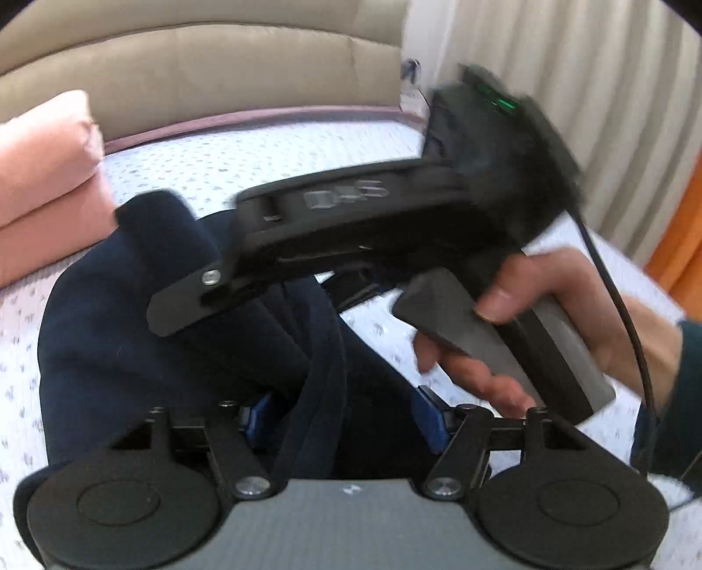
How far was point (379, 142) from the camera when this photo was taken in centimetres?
86.2

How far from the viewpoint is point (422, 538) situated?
0.149 ft

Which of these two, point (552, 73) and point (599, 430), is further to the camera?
point (552, 73)

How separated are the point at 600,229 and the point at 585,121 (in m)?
0.457

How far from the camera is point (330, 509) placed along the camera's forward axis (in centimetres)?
5.4

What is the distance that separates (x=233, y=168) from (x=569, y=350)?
0.654 meters

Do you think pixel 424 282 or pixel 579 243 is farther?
pixel 579 243

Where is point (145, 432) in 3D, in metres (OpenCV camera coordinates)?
(-0.062, 0.037, 0.078)

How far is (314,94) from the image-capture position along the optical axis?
0.927 m

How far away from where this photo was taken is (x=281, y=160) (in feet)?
2.108

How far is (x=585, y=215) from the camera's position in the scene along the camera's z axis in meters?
1.053

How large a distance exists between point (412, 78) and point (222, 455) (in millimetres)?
1816

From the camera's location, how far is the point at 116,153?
567 millimetres

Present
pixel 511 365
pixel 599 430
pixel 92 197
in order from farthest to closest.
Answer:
pixel 92 197 → pixel 599 430 → pixel 511 365

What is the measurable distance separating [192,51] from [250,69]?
19.7cm

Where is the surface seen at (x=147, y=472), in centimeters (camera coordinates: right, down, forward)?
(-4.7, 3.7, 5.6)

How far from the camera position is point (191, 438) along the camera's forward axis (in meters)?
0.080
